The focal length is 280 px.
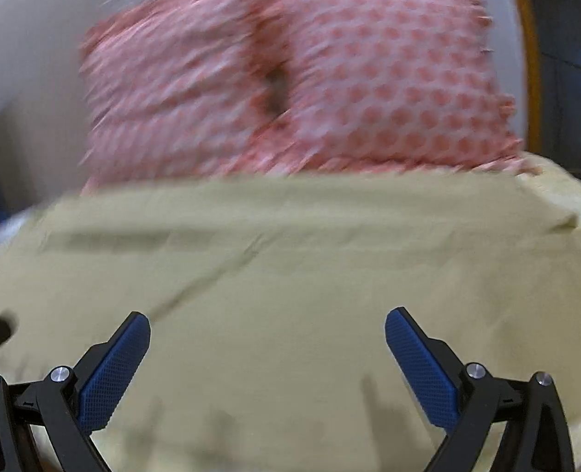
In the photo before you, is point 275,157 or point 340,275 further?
point 275,157

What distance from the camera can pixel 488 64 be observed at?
12.72 inches

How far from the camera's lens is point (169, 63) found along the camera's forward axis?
0.437 meters

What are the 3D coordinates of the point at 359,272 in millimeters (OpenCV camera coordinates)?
(57, 30, 227)

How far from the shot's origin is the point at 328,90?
39.7 cm

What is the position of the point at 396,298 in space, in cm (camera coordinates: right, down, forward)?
(7.8, 4.5, 19.4)

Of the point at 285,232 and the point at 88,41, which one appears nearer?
the point at 285,232

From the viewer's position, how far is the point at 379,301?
196 mm

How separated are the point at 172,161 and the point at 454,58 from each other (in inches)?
20.52

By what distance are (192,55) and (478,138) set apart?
516 mm

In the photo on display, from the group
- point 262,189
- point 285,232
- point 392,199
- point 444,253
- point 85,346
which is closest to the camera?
point 85,346

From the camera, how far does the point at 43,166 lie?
68.3cm

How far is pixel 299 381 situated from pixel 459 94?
43.2 cm

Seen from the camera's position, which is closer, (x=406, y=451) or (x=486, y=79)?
(x=406, y=451)

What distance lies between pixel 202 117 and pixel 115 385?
0.479 m

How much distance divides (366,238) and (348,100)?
0.779 feet

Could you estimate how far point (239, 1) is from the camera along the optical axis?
15.73 inches

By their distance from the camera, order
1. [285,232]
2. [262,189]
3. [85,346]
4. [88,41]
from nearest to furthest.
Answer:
[85,346], [285,232], [262,189], [88,41]

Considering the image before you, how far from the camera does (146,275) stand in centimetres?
25.8

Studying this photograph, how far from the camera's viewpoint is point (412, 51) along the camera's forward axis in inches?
13.25

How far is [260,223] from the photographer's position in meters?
0.314

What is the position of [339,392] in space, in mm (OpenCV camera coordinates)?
(29, 87, 140)

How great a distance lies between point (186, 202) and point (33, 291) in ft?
0.843
